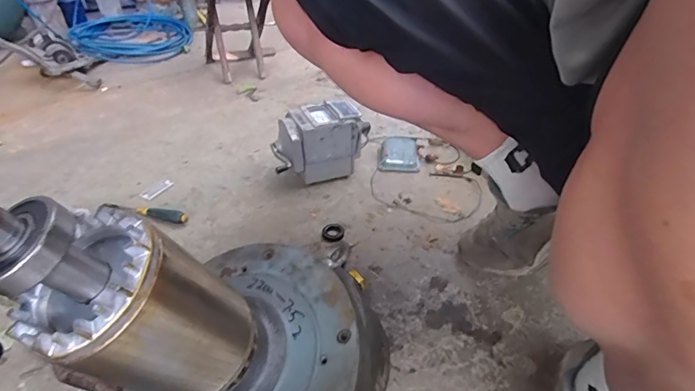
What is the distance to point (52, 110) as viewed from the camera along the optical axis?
1.160m

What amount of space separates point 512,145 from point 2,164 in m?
1.061

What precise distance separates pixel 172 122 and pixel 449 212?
0.740 m

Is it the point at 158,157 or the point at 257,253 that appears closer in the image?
the point at 257,253

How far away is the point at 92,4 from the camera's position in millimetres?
1767

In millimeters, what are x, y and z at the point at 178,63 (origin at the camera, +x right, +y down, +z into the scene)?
(-560, -433, 1417)

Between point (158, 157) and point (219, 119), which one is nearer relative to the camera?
point (158, 157)

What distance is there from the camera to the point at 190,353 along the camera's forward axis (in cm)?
25.6

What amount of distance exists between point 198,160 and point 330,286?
0.684 m

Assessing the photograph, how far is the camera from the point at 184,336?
249mm

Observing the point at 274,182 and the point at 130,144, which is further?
the point at 130,144

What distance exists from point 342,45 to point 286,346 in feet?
1.102

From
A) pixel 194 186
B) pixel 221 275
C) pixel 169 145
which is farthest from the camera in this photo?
pixel 169 145

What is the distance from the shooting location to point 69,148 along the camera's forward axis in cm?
100.5

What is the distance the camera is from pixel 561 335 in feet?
1.927

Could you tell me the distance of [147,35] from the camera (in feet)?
5.216

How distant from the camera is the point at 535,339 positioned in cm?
58.6

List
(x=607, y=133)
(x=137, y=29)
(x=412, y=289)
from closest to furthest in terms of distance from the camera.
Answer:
(x=607, y=133) < (x=412, y=289) < (x=137, y=29)

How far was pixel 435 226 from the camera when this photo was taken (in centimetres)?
77.5

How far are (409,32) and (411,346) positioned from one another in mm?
394

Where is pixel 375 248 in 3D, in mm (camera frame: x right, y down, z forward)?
(47, 91, 724)

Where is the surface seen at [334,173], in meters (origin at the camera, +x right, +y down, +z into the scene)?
(-0.029, -0.043, 0.879)

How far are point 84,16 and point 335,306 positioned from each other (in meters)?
1.818
